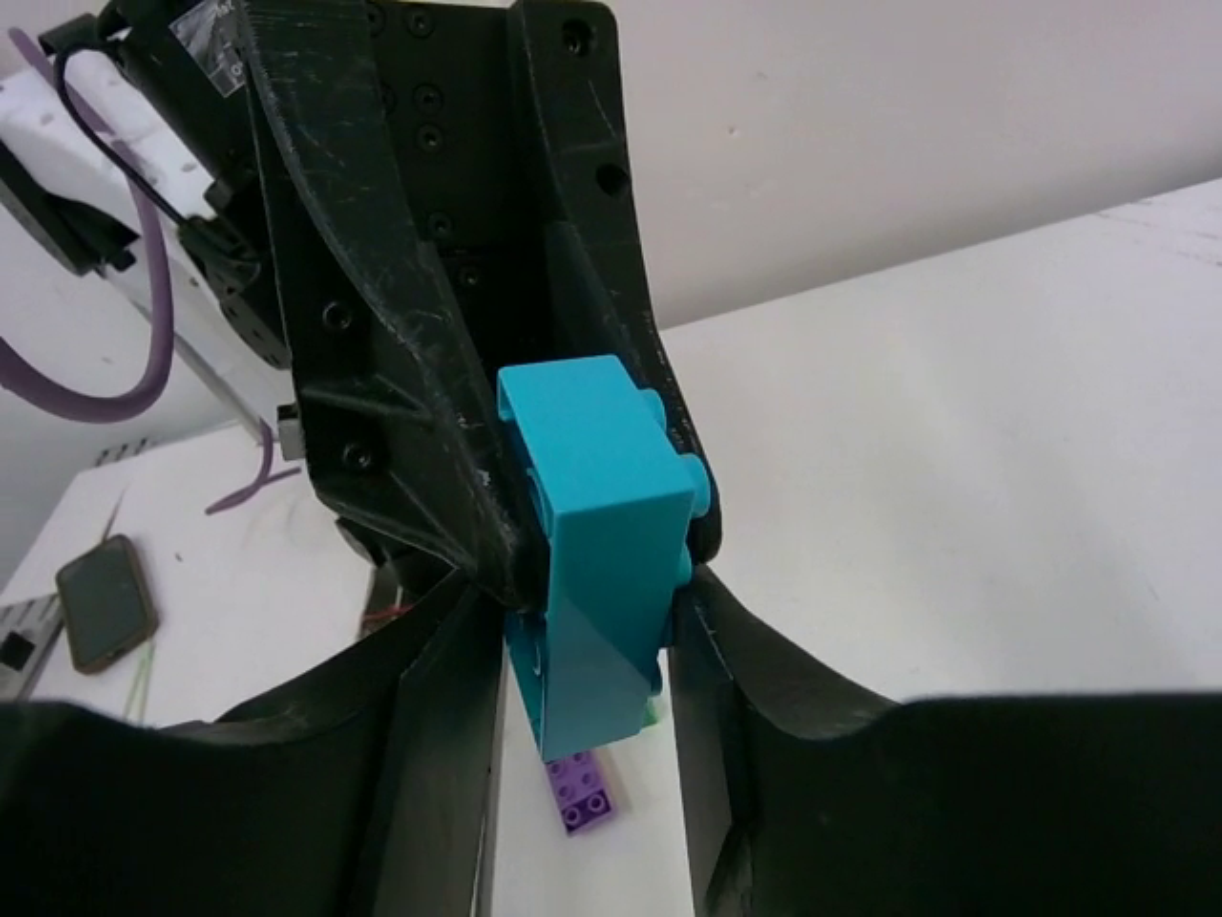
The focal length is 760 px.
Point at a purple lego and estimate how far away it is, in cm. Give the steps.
Location: (583, 801)
Endpoints: (557, 799), (604, 783)
Size in pixels = √((604 - 557)² + (799 - 783)²) = 50 px
True size ≈ 3.1 cm
Depth = focal length × true size / size in pixels = 760 × 3.1 / 50 = 47.1 cm
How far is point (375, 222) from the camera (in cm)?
12.7
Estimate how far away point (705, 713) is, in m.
0.086
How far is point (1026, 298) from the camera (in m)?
0.649
